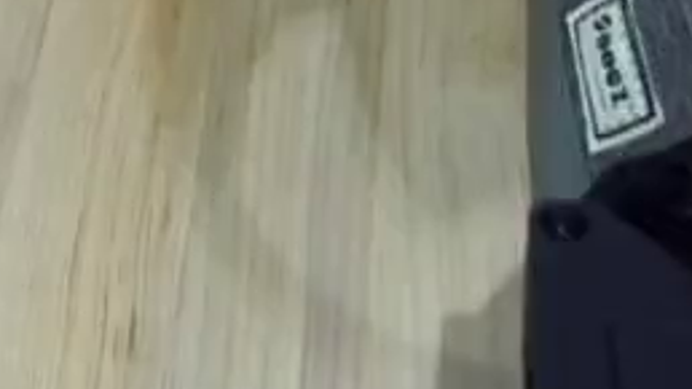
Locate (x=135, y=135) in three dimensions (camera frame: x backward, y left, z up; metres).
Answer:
(-0.266, 0.053, 0.016)

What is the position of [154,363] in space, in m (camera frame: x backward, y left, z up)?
(-0.246, 0.044, -0.039)

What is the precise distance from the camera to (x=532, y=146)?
0.255 metres

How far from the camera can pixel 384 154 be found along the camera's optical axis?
10.29 inches

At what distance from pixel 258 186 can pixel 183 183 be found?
1.9 cm

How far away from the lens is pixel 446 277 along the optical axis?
0.249 meters

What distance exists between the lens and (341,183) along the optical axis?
25.9cm

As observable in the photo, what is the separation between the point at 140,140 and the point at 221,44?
34mm

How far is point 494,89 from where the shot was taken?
0.874 feet

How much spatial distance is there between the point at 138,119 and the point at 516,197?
0.101 meters

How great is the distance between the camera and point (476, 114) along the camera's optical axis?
0.264 metres

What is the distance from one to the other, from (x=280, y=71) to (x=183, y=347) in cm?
7.6

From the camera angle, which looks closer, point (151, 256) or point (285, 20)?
point (151, 256)

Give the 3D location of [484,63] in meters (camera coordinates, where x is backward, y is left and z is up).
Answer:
(-0.269, -0.039, 0.037)

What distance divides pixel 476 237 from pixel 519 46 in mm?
58

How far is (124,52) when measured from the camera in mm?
274

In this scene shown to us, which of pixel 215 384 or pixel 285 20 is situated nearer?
pixel 215 384

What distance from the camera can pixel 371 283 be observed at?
25.0cm

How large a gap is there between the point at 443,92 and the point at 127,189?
8.5 cm

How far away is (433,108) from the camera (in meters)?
0.265
